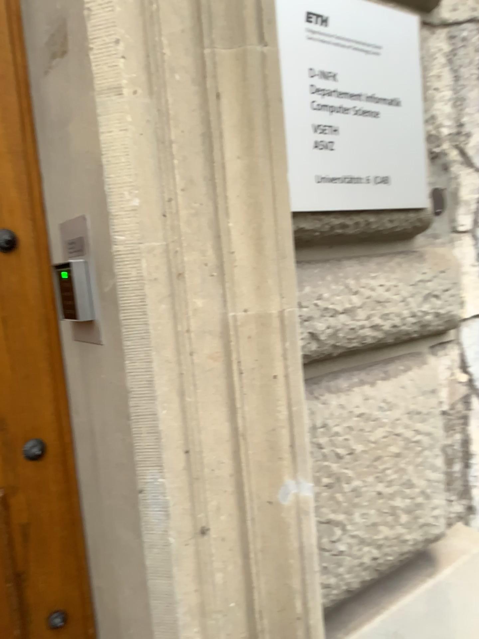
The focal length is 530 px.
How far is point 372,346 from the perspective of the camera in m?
1.19

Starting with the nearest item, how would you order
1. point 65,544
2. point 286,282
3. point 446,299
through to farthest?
point 286,282 → point 65,544 → point 446,299

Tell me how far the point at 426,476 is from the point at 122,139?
0.97 m

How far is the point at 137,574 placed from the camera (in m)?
0.84

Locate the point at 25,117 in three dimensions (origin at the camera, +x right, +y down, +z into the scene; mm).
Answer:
(-401, -367, 990)

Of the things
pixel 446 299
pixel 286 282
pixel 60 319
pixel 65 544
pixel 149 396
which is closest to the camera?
pixel 149 396

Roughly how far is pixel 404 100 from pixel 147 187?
0.64m

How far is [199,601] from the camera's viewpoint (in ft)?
2.77

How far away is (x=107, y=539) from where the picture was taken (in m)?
0.98

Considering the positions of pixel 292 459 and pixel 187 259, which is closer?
pixel 187 259

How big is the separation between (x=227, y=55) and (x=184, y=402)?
0.53 meters

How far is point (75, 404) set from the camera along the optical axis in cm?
103

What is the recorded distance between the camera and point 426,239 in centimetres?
127

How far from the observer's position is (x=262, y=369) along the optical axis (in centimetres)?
85

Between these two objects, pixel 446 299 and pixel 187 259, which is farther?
pixel 446 299

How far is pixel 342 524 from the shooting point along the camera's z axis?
3.45 feet

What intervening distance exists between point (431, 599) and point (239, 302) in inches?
35.4

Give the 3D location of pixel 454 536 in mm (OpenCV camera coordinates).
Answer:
(525, 545, 1281)

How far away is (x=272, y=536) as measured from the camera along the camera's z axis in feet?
2.87

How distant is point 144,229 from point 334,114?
46 cm

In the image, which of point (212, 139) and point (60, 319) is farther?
point (60, 319)

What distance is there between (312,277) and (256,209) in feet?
0.80

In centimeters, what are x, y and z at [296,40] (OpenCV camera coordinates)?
(10, -49, 94)
